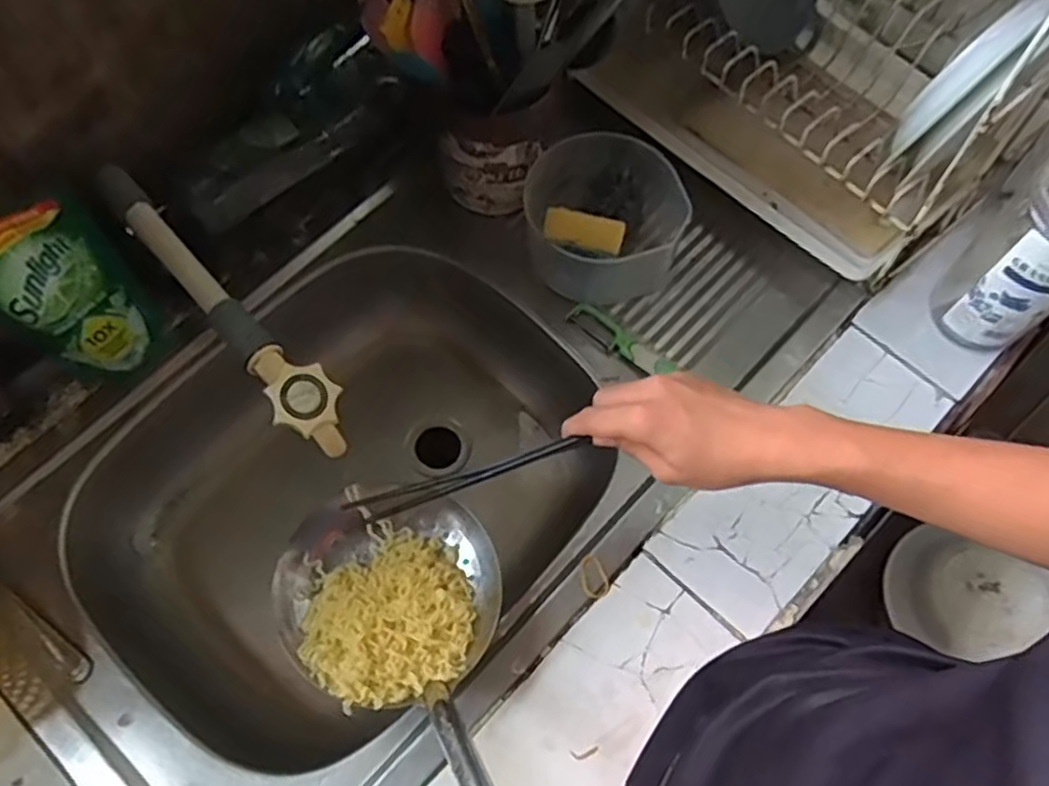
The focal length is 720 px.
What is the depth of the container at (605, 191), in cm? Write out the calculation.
Edges: (607, 132), (607, 306)
True span ≈ 16.4 cm
Span in the image = 306 − 132 = 174 px
Depth = focal length × true span ÷ span in the image = 720 × 16.4 ÷ 174 = 67.9 cm
